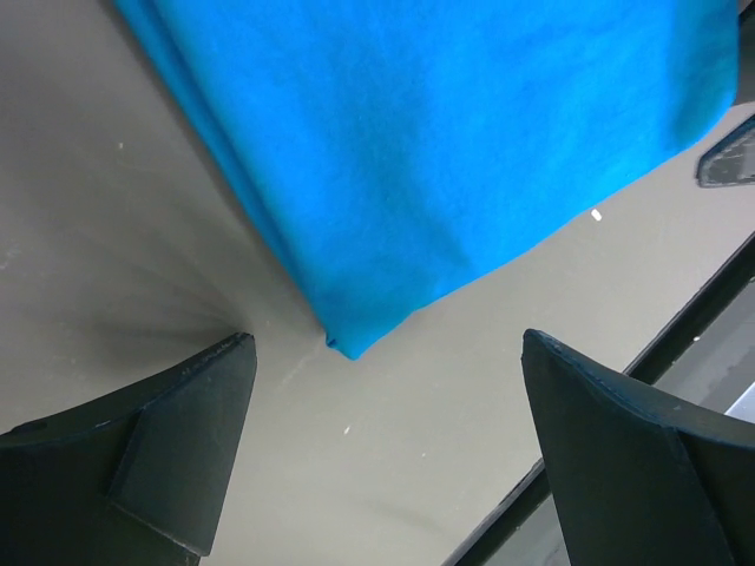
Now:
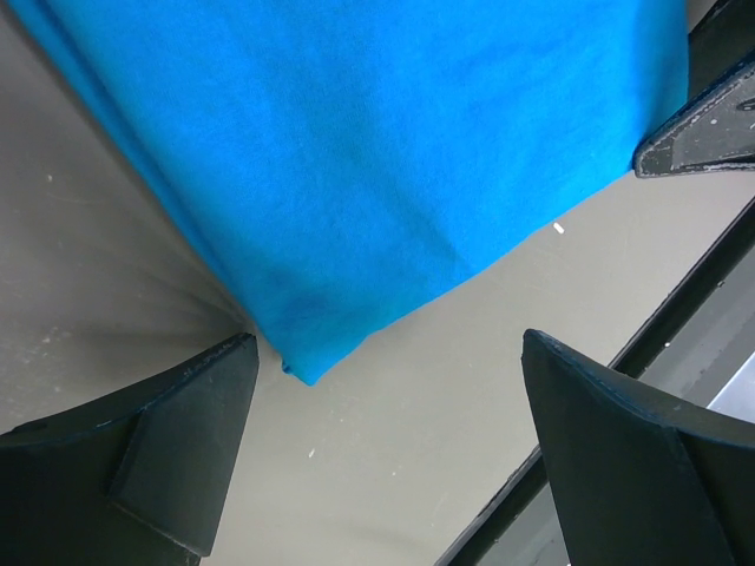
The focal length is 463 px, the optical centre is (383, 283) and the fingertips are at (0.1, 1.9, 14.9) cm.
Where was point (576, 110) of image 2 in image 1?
[624, 93]
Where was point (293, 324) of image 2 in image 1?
[341, 297]
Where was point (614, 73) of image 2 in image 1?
[662, 58]
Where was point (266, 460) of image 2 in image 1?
[301, 434]
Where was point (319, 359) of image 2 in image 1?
[363, 333]
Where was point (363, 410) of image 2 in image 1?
[398, 390]
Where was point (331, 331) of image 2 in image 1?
[378, 305]
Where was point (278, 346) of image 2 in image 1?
[326, 318]
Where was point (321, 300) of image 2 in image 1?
[370, 273]
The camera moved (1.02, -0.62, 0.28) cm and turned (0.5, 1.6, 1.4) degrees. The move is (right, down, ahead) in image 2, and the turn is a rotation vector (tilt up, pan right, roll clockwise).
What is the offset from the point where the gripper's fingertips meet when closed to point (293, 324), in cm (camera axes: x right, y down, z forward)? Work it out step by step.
In image 1: (341, 297)
Lens distortion: small
Corrected for the turn = (341, 297) rotated by (-0.5, -1.6, -1.4) degrees = (328, 302)
Shift in x = 328 - 293 = 35 px
Pixels from centre = 328 - 383 = -55 px
Depth = (focal length × move right - pixels from centre × move ahead) / shift = (463 × 1.02 - (-55) × 0.28) / 35 = (472.26 - (-15.4)) / 35 = 487.66 / 35 = 13.9 cm
Right of the camera = (x - centre x) × depth / focal length = (293 - 383) × 13.9 / 463 = -2.7 cm
Down from the camera = (y - centre y) × depth / focal length = (324 - 283) × 13.9 / 463 = 1.2 cm
From the fingertips = (right, down, depth) - fingertips = (-2.7, 1.2, 13.9) - (0.1, 1.9, 14.9) = (-2.8, -0.7, -1.0) cm
If I closed now, would that point be between the fingertips? maybe
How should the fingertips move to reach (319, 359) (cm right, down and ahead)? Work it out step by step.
In image 1: (363, 333)
Lens distortion: small
Corrected for the turn = (363, 333) rotated by (-0.5, -1.6, -1.4) degrees = (351, 338)
Shift in x = 351 - 319 = 32 px
Pixels from centre = 351 - 383 = -32 px
Depth = (focal length × move right - pixels from centre × move ahead) / shift = (463 × 1.02 - (-32) × 0.28) / 32 = (472.26 - (-8.96)) / 32 = 481.22 / 32 = 15.0 cm
Right of the camera = (x - centre x) × depth / focal length = (319 - 383) × 15.0 / 463 = -2.1 cm
Down from the camera = (y - centre y) × depth / focal length = (359 - 283) × 15.0 / 463 = 2.5 cm
From the fingertips = (right, down, depth) - fingertips = (-2.1, 2.5, 15.0) - (0.1, 1.9, 14.9) = (-2.2, 0.6, 0.1) cm
If I closed now, would that point be between the fingertips? maybe
